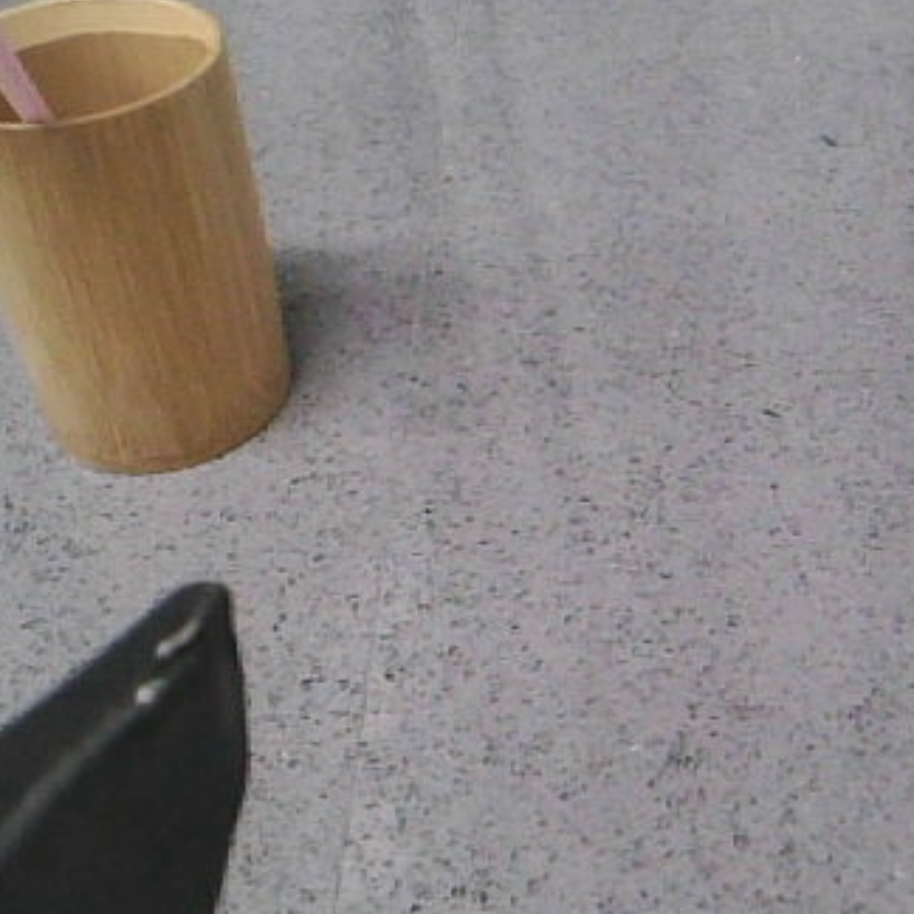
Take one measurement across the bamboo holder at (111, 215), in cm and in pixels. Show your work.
True size ≈ 14.7 cm
Edge pixels: (42, 0), (218, 452)
Size in the image = √((218 - 42)² + (452 - 0)²) = 485 px
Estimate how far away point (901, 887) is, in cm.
33.0
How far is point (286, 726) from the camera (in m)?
0.37
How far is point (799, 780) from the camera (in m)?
0.35
